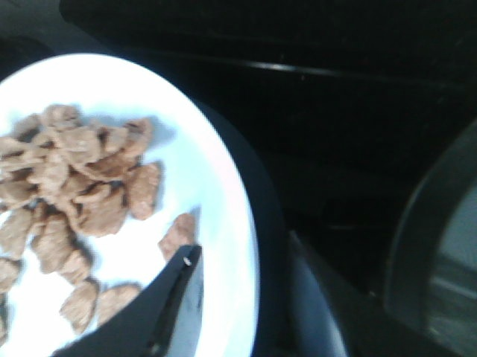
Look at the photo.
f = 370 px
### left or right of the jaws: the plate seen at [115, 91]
left

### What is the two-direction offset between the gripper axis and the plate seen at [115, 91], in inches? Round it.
2 to the left; 2 up

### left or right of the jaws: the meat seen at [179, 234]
left

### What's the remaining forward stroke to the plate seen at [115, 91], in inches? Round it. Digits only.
3

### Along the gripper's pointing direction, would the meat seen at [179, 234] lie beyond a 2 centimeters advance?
yes

